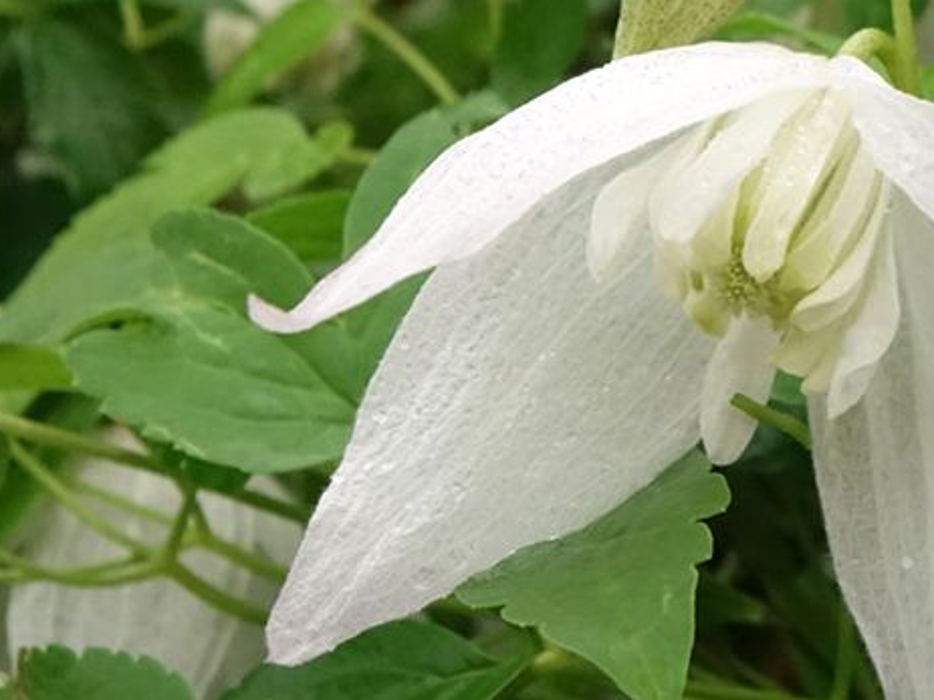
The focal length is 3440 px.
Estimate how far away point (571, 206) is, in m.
0.220
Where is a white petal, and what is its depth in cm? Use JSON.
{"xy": [920, 527], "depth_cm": 21.3}
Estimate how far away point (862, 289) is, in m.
0.210
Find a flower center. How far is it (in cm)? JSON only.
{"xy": [767, 232], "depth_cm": 20.5}
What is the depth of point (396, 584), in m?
0.212
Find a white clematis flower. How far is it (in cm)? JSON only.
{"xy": [705, 311], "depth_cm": 21.2}
